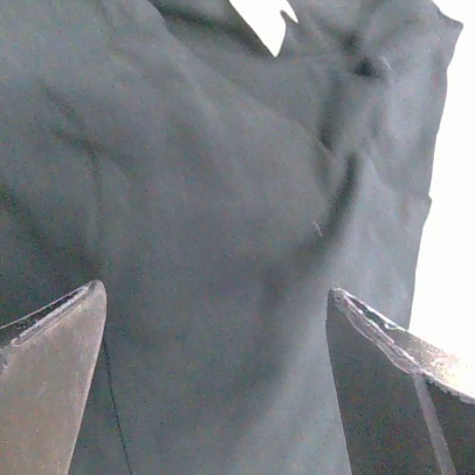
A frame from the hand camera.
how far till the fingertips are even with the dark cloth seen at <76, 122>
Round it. 5 cm
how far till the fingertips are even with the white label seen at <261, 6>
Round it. 12 cm
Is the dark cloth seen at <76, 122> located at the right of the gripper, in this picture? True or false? false
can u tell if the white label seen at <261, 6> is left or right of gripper right
